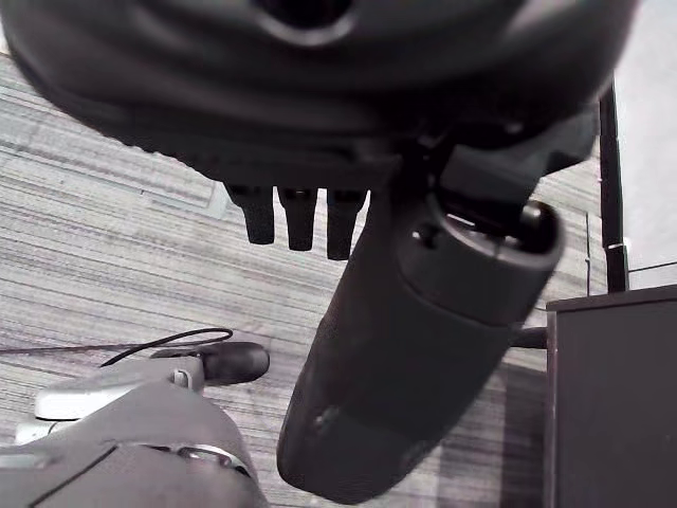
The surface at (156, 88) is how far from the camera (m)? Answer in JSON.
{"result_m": 0.046}
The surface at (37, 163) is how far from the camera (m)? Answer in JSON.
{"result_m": 0.587}
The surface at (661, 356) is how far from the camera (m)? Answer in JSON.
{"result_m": 0.342}
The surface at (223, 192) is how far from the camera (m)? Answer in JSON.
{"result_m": 0.667}
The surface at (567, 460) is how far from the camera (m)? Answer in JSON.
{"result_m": 0.416}
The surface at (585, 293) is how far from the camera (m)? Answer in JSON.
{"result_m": 0.880}
